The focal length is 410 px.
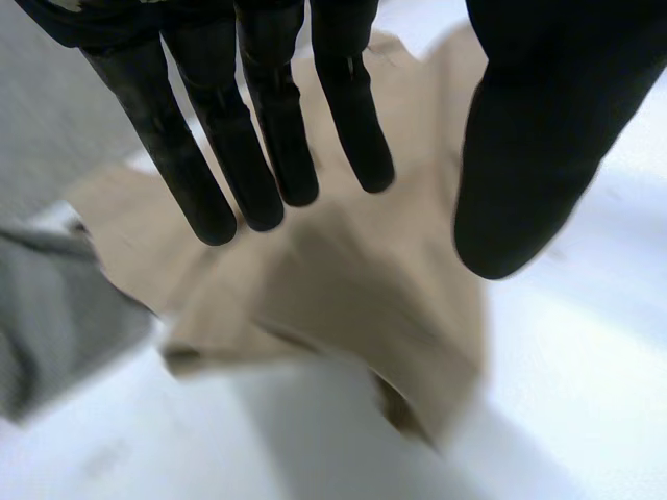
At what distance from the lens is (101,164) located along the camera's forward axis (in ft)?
2.29

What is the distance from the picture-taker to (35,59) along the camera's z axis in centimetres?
58.6

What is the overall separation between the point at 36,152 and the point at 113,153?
108mm

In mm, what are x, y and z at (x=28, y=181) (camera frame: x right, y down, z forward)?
(-487, -114, 645)

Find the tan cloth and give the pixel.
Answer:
[365, 282]

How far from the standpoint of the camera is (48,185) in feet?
2.18

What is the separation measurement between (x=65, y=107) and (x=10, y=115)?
70 mm

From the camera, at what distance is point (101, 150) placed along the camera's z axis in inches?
27.08

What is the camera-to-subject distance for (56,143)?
0.65 meters

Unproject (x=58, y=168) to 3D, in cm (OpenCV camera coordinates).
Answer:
(-45.0, -13.9, 66.1)

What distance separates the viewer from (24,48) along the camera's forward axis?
1.884 ft

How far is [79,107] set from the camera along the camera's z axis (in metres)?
0.64

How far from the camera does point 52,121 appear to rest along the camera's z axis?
0.63 metres
